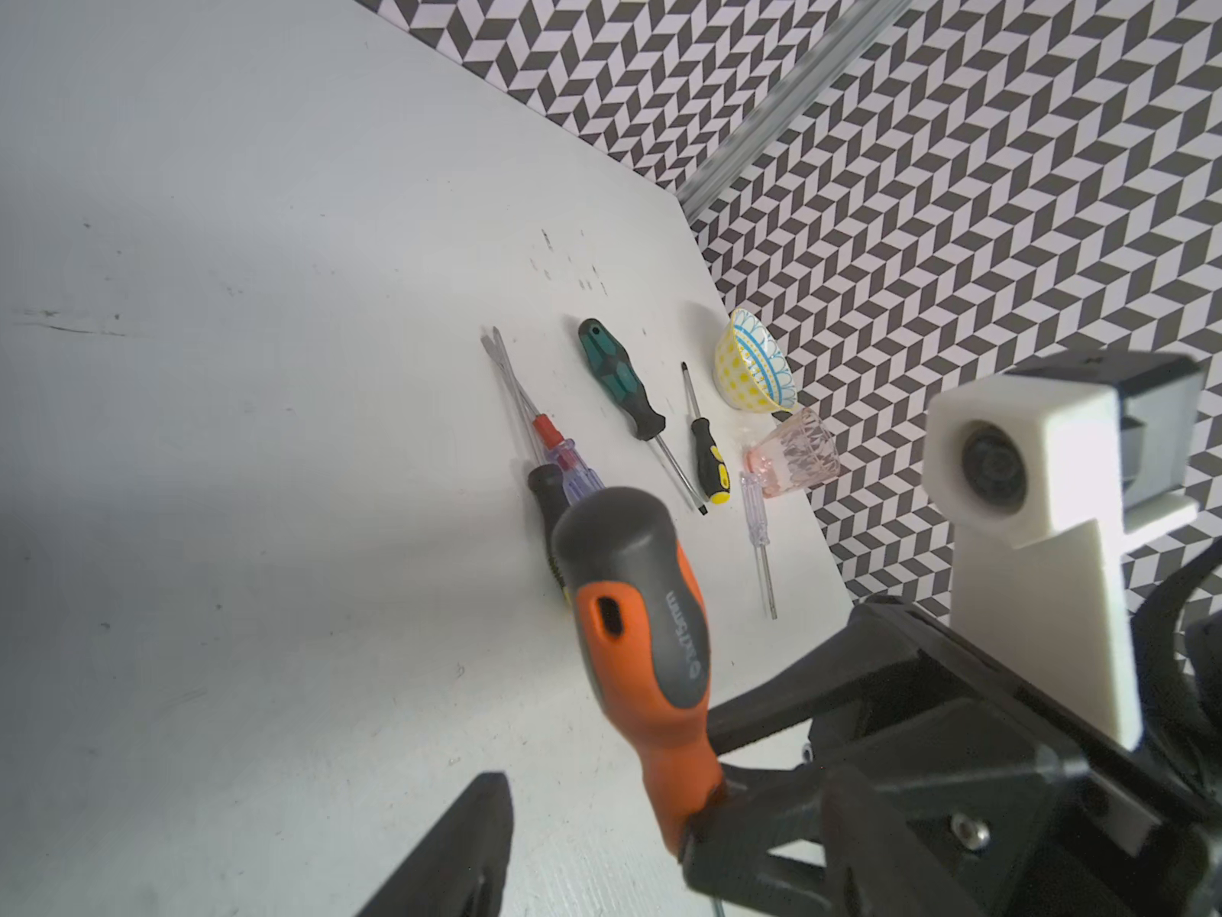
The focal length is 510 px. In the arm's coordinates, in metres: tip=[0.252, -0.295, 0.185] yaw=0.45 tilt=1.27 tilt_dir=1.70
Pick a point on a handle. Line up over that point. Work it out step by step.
Handle: pixel (639, 602)
Where the gripper would land: (314, 844)
Offset right in the picture ≈ -0.011 m (measured parallel to the ground, though from here the point appears right of the landing spot)
Offset up in the picture ≈ 0.026 m
Picture right, in the arm's axes = (cos(yaw), sin(yaw)) = (cos(0.45), sin(0.45)) = (0.900, 0.435)
Picture up, in the arm's axes = (-sin(yaw), cos(yaw)) = (-0.435, 0.900)
Move = offset right · picture right + offset up · picture up = -0.011 · (0.900, 0.435) + 0.026 · (-0.435, 0.900) = (-0.021, 0.019) m
Goal = tip + move = (0.252, -0.295) + (-0.021, 0.019) = (0.231, -0.276) m
Length of the move = √((-0.021)² + 0.019²) = 0.028 m
Lined up before moving (within 0.02 m)? 0.028 ≥ 0.02, so no
